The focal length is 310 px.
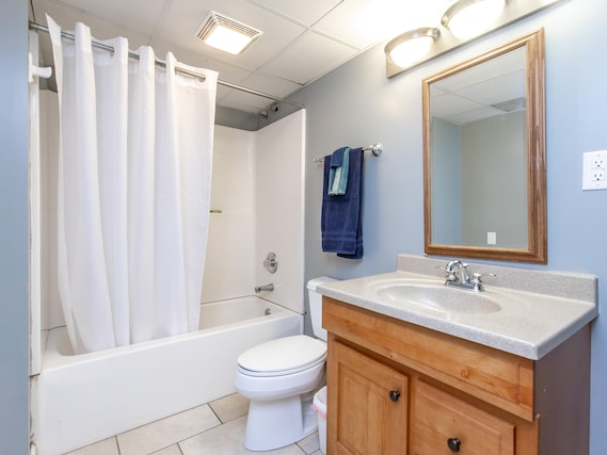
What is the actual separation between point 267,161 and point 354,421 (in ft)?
6.81

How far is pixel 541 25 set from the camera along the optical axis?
107cm

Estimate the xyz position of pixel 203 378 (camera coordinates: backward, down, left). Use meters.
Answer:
(-1.84, 0.90, 0.59)

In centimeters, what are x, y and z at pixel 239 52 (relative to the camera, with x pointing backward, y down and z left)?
(-182, -103, 37)

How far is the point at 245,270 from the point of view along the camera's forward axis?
282cm

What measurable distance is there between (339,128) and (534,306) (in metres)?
1.44

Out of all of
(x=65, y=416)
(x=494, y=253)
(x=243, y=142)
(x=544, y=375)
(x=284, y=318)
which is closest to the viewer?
(x=544, y=375)

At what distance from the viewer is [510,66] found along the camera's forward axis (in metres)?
1.15

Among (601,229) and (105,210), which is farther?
(105,210)

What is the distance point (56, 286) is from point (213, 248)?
107 cm

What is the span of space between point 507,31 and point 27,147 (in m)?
1.89

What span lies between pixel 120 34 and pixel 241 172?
129cm

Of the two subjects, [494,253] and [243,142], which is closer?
[494,253]

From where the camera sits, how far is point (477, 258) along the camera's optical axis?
1255mm

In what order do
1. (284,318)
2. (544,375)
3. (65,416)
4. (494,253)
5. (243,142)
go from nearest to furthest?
(544,375) → (494,253) → (65,416) → (284,318) → (243,142)

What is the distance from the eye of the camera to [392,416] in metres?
0.99

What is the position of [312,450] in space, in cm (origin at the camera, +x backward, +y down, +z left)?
(-147, 107, -4)

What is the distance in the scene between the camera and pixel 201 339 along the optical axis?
1829mm

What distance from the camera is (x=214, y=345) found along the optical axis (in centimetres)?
187

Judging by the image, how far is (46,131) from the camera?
2063 millimetres

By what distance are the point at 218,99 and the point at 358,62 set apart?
1290 millimetres

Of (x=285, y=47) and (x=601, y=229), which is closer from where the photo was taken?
(x=601, y=229)

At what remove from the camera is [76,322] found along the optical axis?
1.65 metres
